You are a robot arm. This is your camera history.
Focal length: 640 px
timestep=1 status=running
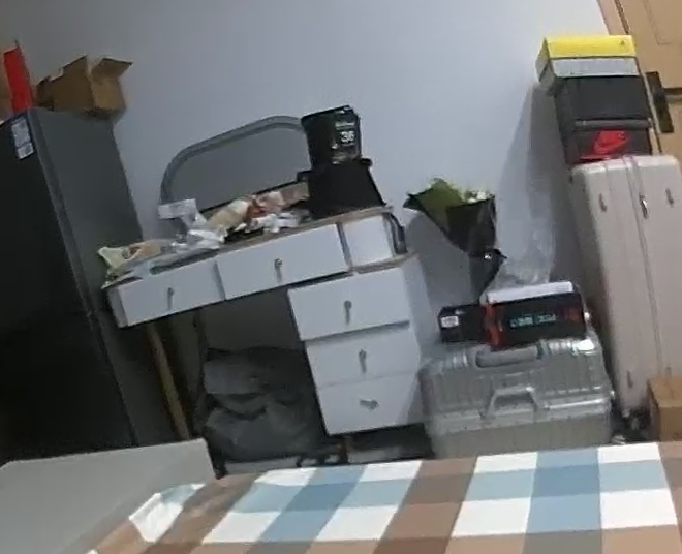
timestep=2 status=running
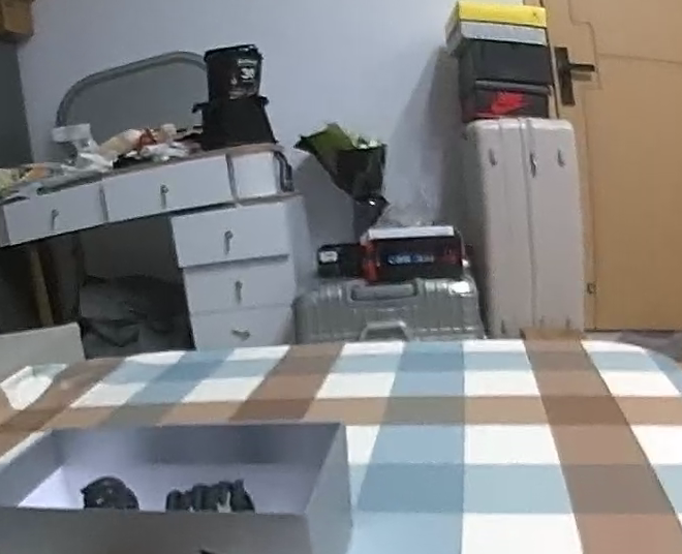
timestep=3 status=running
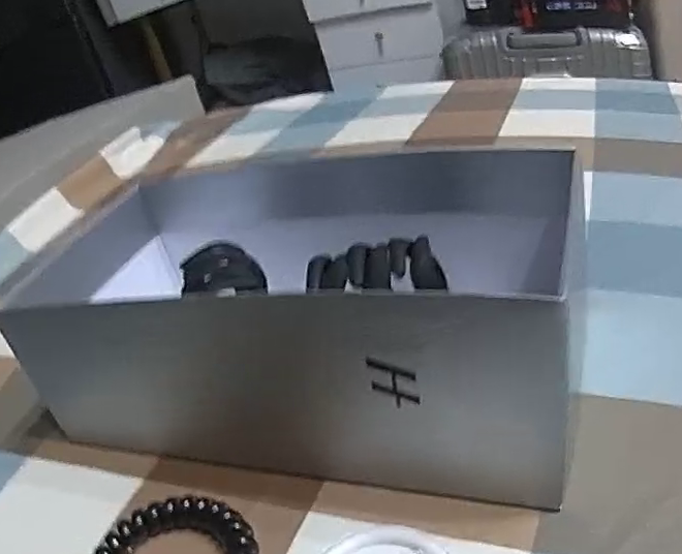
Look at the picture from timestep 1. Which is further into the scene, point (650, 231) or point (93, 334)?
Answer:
point (93, 334)
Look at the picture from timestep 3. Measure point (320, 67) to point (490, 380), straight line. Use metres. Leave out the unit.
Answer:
1.96
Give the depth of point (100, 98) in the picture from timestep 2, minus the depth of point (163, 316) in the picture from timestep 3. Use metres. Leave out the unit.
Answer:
2.03
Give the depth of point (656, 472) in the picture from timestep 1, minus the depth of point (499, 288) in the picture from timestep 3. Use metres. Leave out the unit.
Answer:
0.28
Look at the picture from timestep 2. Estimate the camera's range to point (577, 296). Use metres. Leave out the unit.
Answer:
1.73
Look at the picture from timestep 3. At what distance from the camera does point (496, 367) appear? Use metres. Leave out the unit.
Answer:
0.14
